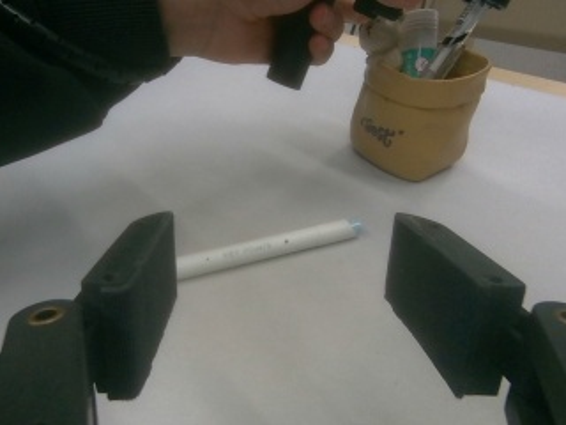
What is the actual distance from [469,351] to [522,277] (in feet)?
0.59

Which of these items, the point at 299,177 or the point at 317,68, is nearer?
the point at 299,177

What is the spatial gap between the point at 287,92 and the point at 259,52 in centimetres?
17.7

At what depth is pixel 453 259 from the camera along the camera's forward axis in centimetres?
8.0

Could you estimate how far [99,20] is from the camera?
0.612ft

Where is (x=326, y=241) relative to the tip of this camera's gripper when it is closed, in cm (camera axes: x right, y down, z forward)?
(2.8, 1.1, 12.5)

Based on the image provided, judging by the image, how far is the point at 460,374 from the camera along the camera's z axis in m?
0.08

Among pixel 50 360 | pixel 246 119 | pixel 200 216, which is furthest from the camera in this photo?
pixel 246 119

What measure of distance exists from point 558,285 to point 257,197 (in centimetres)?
18.4

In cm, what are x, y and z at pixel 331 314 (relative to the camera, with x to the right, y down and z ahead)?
(2.5, 5.3, 20.5)

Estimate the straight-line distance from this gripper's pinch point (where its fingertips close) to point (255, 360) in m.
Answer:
0.10

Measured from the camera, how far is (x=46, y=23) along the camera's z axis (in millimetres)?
177

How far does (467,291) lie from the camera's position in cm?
7.4

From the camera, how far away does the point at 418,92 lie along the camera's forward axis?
24.9 cm

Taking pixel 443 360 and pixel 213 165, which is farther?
pixel 213 165

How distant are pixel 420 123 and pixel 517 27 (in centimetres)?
156.2

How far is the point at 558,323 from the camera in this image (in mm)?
66

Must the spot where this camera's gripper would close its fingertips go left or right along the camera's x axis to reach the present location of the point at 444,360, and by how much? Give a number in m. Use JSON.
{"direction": "right", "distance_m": 0.035}

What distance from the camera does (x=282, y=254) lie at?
232mm

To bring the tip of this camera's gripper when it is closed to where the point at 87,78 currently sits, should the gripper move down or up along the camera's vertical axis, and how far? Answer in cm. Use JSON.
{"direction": "up", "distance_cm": 7.9}

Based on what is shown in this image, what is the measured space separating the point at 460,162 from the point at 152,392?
0.27 meters

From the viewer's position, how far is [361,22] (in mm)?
258

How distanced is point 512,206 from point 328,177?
0.12m

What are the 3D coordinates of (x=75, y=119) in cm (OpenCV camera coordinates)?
(-11.6, -5.2, 20.4)

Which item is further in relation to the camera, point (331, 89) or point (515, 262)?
point (331, 89)

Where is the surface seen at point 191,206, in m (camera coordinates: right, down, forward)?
(-0.066, -0.004, 0.273)

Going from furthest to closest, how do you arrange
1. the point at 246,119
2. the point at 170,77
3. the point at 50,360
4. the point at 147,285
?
1. the point at 170,77
2. the point at 246,119
3. the point at 147,285
4. the point at 50,360
